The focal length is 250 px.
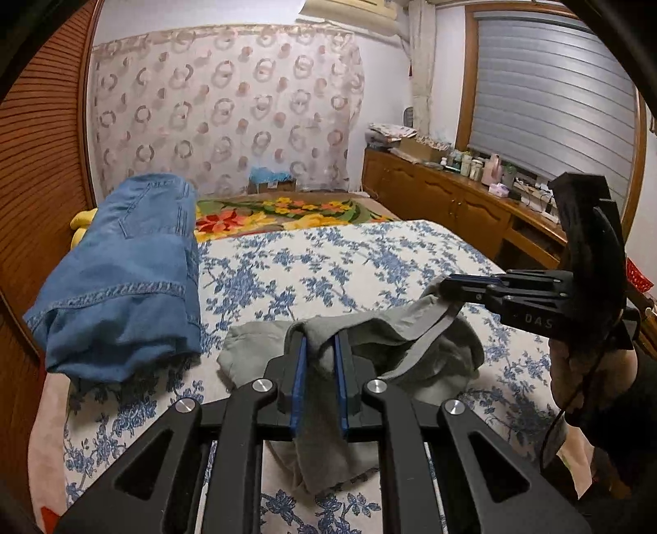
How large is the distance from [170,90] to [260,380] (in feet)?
6.967

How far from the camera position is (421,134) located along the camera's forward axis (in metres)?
1.831

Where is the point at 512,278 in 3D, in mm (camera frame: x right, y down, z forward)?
(169, 2, 180)

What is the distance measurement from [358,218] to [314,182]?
1.069m

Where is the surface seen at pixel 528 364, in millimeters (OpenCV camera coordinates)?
(260, 111, 226)

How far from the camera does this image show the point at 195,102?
138.5cm

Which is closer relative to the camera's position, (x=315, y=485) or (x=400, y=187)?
(x=315, y=485)

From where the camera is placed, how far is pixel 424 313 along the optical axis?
0.569 ft

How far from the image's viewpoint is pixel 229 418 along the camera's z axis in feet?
0.198

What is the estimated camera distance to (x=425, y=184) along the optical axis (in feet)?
5.270

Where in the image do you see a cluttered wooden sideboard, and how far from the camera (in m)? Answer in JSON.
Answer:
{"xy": [452, 193], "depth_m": 1.410}

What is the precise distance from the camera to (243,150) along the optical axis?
1769mm

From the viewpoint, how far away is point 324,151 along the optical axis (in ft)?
6.521

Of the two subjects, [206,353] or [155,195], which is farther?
[155,195]

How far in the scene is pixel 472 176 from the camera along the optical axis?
1474 millimetres

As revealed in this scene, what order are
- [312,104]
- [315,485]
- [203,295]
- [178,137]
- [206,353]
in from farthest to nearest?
[312,104] → [178,137] → [203,295] → [206,353] → [315,485]

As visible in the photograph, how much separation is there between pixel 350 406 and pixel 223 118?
6.807 ft

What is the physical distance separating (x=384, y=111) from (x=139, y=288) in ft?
8.129
